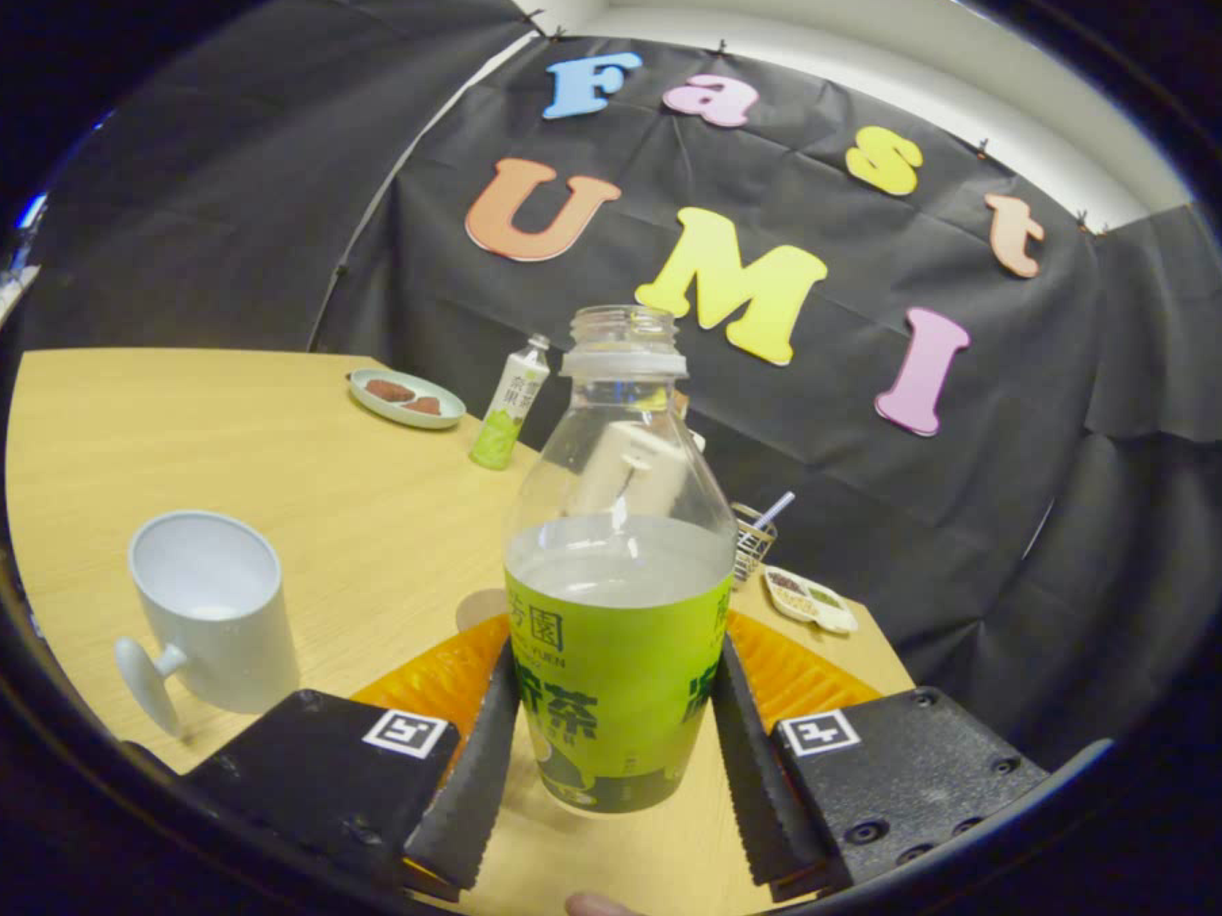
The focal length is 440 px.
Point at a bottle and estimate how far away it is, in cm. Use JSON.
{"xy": [617, 520], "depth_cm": 9.6}
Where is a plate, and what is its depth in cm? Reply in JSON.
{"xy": [359, 378], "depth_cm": 66.7}
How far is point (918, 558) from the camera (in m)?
0.677
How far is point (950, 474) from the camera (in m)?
0.667
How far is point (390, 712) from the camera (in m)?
0.064
